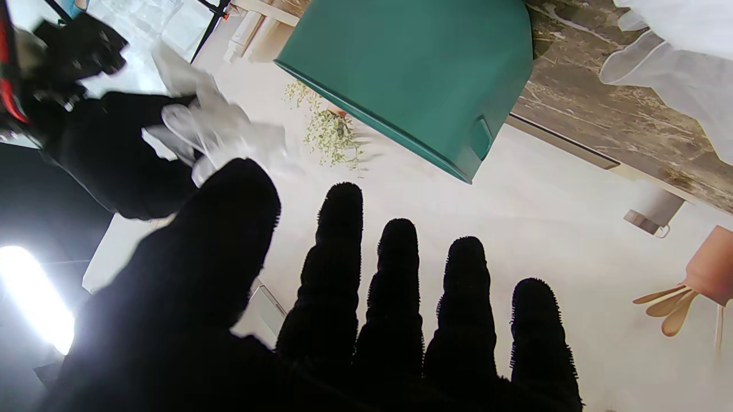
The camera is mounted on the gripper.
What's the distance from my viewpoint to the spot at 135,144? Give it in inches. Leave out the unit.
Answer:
8.4
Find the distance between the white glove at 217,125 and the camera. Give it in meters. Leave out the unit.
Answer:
0.215
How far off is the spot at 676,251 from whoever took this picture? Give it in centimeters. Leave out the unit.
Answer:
47.3
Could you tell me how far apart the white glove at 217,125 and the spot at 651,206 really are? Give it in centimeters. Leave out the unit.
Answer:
62.0
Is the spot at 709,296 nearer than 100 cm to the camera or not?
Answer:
yep
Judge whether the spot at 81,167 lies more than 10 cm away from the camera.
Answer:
yep
